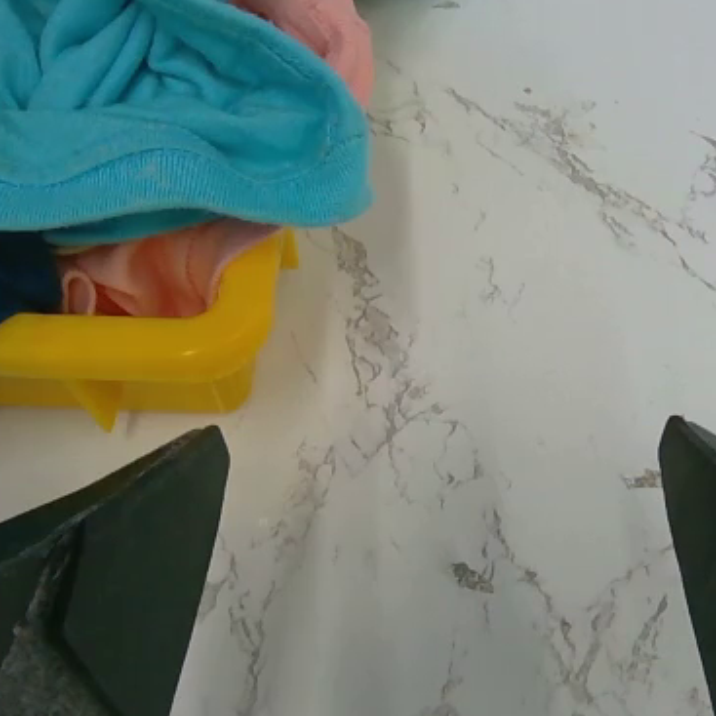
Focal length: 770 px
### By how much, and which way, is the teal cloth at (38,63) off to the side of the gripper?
left: 95 millimeters

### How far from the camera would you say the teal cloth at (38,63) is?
177 millimeters

